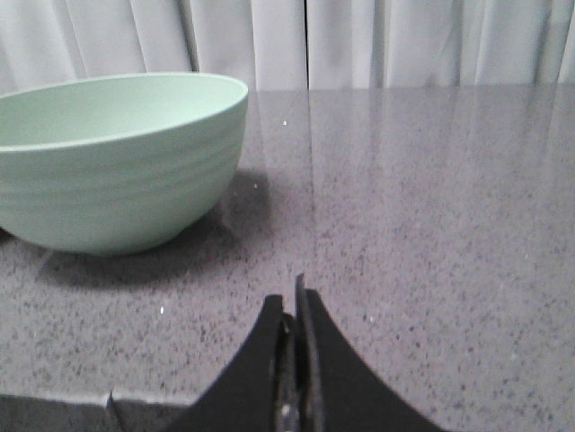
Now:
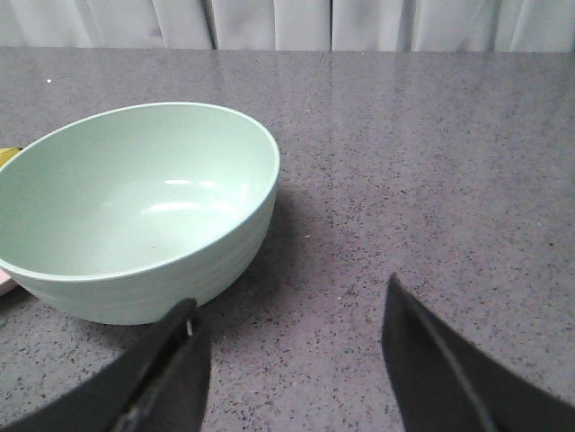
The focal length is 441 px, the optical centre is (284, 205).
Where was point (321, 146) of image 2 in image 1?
[296, 144]
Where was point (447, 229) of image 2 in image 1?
[422, 191]
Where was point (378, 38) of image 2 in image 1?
[352, 77]
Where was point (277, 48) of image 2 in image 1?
[257, 88]
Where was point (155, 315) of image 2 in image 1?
[107, 226]
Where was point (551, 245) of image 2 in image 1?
[527, 198]
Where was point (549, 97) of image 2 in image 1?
[514, 109]
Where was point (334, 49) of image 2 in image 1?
[311, 87]
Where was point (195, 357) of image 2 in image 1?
on the gripper
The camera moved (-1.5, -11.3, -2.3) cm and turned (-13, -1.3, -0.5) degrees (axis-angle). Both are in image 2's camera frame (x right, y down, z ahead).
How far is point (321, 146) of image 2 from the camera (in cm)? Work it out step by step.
Match in image 1: (296, 144)
Lens distortion: small
Without the rotation = (296, 144) rotated by (13, 1.3, 0.5) degrees = (308, 37)
Parallax in y = 37 - 146 = -109 px
Pixels from centre = 37 - 205 = -168 px
Depth = (focal length * move down - pixels from centre * move ahead) / parallax = (441 * (-11.3) - (-168) * (-2.3)) / (-109) = (-4983.3 - 386.4) / (-109) = -5369.7 / (-109) = 49.3 cm
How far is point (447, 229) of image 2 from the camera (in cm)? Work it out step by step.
Match in image 1: (422, 191)
Lens distortion: small
Without the rotation = (422, 191) rotated by (13, 1.3, 0.5) degrees = (439, 89)
Parallax in y = 89 - 229 = -140 px
Pixels from centre = 89 - 205 = -116 px
Depth = (focal length * move down - pixels from centre * move ahead) / parallax = (441 * (-11.3) - (-116) * (-2.3)) / (-140) = (-4983.3 - 266.8) / (-140) = -5250.1 / (-140) = 37.5 cm
